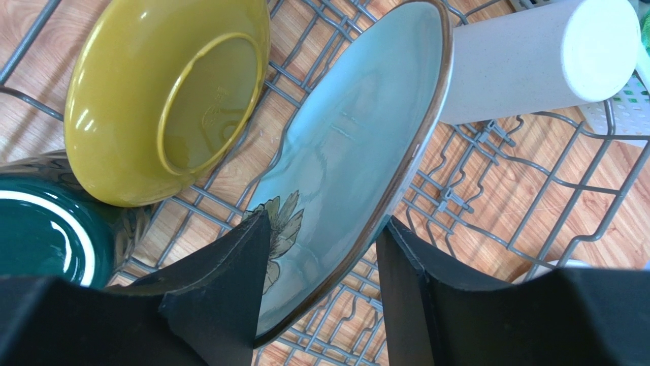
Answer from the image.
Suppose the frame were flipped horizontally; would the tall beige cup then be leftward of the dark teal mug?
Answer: Yes.
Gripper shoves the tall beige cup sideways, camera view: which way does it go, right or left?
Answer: Right.
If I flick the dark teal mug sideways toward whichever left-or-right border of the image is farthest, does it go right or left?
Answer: Right.
